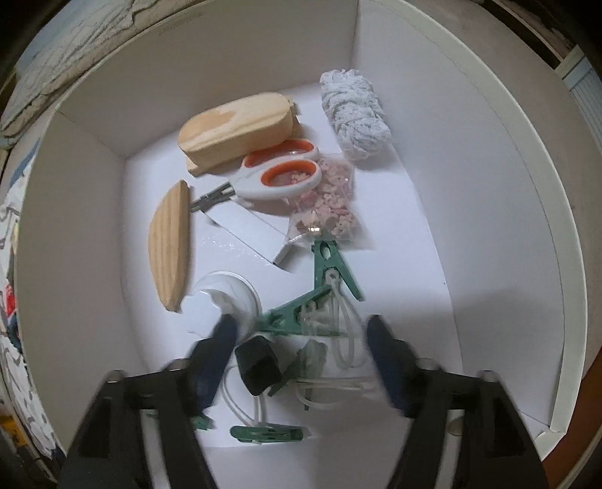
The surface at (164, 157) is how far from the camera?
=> 17.9 cm.
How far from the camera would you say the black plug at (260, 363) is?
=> 12.3 cm.
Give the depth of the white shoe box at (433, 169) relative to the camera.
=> 12.5 cm.
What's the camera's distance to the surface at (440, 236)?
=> 14.3 cm.
